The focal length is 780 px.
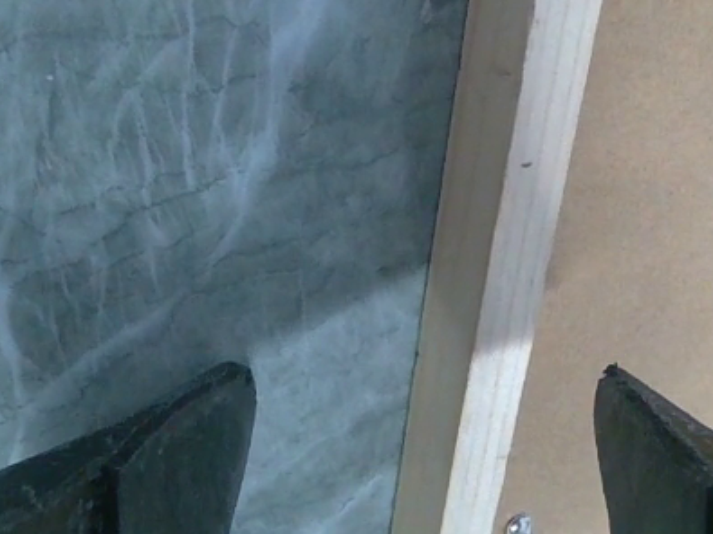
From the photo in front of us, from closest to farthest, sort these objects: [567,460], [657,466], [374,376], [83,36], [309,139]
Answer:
[657,466] → [83,36] → [309,139] → [374,376] → [567,460]

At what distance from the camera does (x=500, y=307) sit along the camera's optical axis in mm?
157

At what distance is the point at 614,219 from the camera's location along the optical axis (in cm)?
17.0

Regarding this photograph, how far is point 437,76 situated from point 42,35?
67 mm

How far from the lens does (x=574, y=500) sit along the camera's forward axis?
207mm

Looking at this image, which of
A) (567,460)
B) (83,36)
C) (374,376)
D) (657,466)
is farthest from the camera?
(567,460)

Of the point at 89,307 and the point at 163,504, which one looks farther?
the point at 89,307

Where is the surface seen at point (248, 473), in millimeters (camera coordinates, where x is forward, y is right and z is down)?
(165, -22, 43)

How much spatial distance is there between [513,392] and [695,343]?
0.065m

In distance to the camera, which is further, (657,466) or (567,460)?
(567,460)

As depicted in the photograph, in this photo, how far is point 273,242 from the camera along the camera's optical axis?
14.7cm

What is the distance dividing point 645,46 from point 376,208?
6.5 cm

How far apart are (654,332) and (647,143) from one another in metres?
0.052

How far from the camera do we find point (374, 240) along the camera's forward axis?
0.512ft

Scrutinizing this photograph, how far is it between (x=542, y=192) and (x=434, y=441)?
0.061 metres

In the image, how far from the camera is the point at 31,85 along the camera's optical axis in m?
0.122

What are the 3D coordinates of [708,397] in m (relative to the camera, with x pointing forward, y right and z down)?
(0.211, 0.101, 0.037)

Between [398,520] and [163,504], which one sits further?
[398,520]

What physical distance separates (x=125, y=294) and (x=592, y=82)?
98 mm

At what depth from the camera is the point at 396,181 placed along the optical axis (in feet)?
0.501

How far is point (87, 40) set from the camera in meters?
0.122

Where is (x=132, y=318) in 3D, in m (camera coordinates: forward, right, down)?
(0.142, -0.039, 0.009)

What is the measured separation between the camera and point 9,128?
0.123 meters
